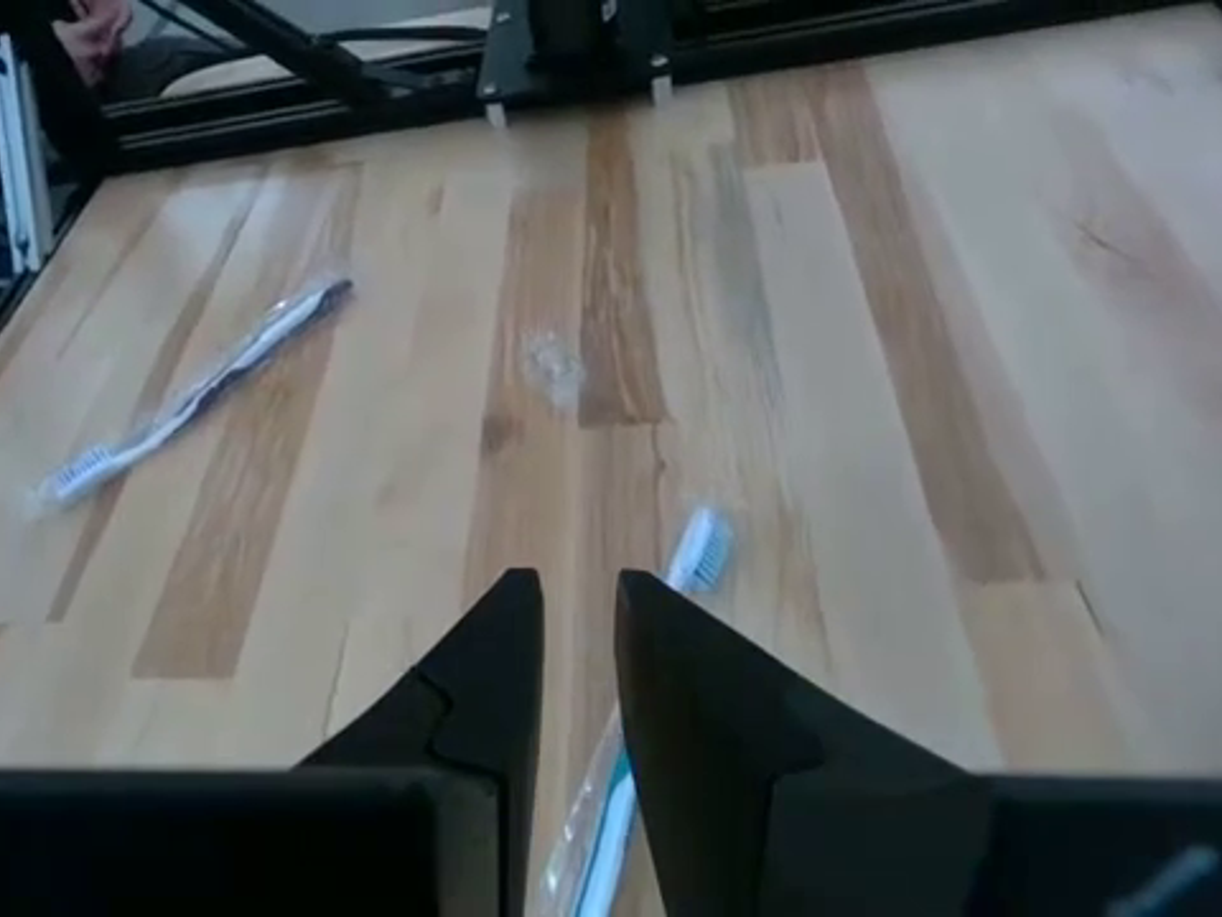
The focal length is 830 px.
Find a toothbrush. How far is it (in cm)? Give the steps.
Position in the image: (100, 462)
Opposite edges: (55, 500), (345, 279)
Span in the image = √((345 - 55)² + (500 - 279)²) = 365 px
Real span ≈ 18.5 cm
Distance = focal length · real span / span in the image = 830 · 18.5 / 365 = 42.1 cm
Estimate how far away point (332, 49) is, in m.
0.540
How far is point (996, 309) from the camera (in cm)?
35.6
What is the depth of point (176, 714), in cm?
31.3
